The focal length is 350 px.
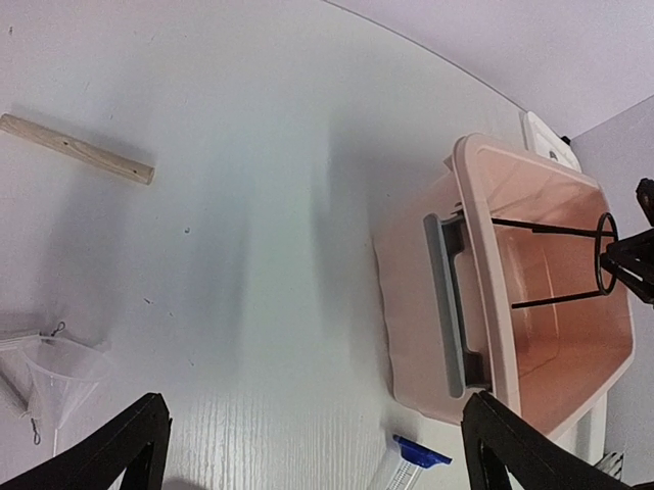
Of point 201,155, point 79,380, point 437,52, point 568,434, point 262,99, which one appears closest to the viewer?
point 79,380

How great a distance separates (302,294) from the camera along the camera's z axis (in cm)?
28.1

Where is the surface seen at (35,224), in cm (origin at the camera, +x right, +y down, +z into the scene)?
(-21.2, -1.1, 20.2)

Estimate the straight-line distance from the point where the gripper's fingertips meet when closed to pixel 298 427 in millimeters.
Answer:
180

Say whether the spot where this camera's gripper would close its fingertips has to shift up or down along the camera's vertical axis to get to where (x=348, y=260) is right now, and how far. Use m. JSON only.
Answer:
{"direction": "up", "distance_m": 0.033}

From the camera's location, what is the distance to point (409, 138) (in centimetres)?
39.3

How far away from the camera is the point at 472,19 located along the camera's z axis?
0.44 m

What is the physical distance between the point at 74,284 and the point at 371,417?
0.26 metres

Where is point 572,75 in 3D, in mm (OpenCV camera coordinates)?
(504, -323, 504)

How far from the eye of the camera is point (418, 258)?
0.25 metres

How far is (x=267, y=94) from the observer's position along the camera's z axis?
32.4 centimetres

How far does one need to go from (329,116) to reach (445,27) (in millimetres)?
314

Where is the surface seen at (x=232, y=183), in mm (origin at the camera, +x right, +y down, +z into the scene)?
(-70, -46, 282)

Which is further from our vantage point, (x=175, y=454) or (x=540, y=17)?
(x=540, y=17)

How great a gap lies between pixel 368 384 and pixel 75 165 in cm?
30.5

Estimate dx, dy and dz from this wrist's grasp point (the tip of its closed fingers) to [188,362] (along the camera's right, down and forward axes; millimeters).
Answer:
(-92, 36, 134)

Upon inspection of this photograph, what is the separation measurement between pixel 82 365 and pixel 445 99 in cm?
52.5

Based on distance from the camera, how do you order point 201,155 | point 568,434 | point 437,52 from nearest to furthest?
point 201,155 → point 568,434 → point 437,52

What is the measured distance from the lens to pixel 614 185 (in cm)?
57.9

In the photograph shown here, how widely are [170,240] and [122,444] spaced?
0.20 m

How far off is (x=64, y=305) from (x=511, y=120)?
26.93 inches

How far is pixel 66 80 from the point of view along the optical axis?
0.24 m

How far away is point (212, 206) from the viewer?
0.27m

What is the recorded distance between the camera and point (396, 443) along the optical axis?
0.900 ft

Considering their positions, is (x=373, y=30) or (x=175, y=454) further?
(x=373, y=30)

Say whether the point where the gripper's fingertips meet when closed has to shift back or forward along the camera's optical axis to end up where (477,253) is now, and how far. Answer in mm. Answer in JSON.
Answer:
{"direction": "forward", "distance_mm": 90}

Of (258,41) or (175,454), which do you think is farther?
(258,41)
